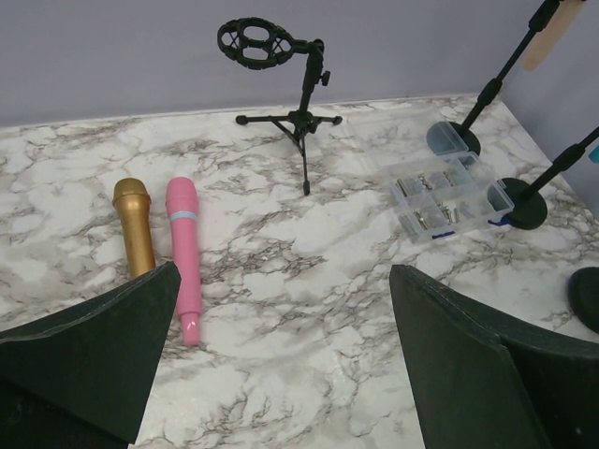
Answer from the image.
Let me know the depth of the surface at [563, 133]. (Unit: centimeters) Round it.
Approx. 76 centimeters
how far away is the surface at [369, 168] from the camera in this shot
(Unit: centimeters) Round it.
Approx. 66 centimeters
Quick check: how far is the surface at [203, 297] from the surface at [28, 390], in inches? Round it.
Approx. 17 inches
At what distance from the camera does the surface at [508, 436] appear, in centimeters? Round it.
Approx. 7 centimeters
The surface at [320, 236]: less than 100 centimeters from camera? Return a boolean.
True
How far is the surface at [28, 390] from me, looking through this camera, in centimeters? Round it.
Approx. 7 centimeters
